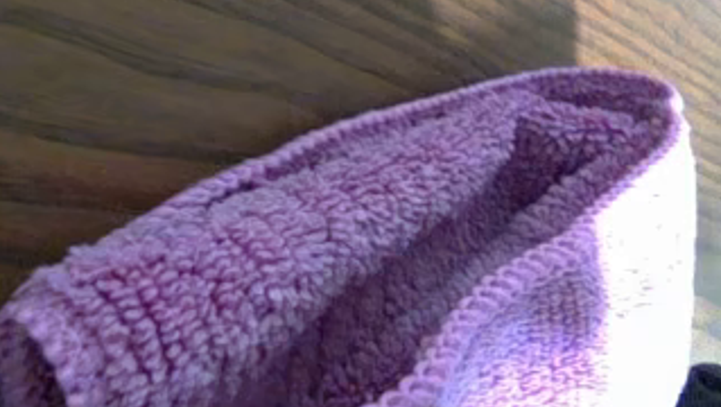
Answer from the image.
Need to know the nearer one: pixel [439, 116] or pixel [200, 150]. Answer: pixel [200, 150]
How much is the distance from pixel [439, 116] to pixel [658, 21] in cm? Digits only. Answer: 11.4
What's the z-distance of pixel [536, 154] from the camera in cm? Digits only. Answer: 13.8
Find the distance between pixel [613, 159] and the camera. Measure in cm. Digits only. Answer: 13.0
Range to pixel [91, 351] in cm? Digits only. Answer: 7.9
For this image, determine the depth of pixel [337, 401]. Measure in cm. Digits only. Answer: 10.6
